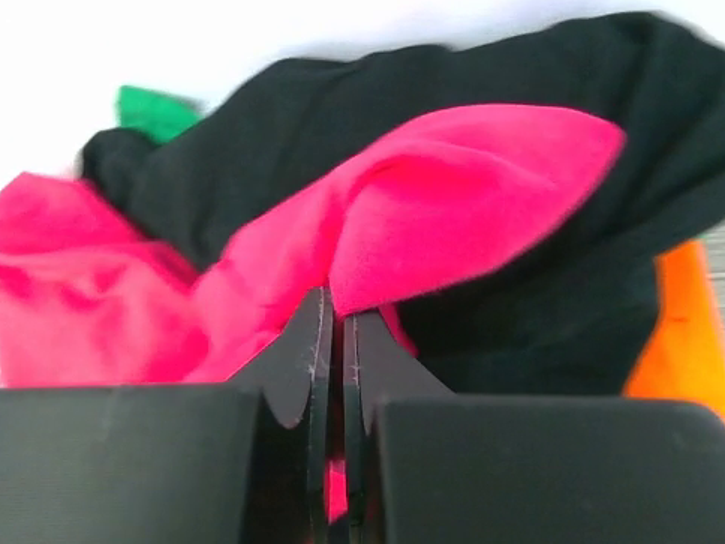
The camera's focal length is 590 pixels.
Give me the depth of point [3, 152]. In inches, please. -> 14.7 inches from the camera.
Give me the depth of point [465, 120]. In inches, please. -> 6.3 inches from the camera.
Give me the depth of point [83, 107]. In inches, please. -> 12.4 inches from the camera.
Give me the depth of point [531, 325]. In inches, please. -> 7.1 inches from the camera.
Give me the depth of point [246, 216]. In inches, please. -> 10.0 inches from the camera.
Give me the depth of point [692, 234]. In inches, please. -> 7.3 inches from the camera.
